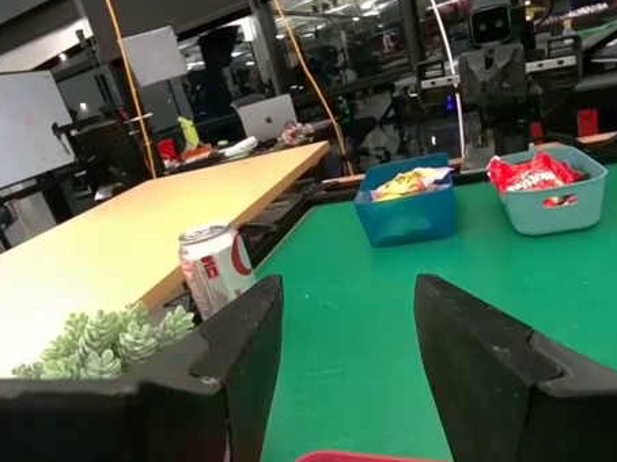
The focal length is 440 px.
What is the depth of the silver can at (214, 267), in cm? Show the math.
Real size ≈ 6.2 cm
Edge pixels: (187, 278), (246, 255)
Size in pixels = √((246 - 187)² + (278 - 255)²) = 63 px
Depth = focal length × real size / size in pixels = 440 × 6.2 / 63 = 43.3 cm
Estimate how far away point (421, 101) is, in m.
0.581
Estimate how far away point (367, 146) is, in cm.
333.2
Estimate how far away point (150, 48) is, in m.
2.547
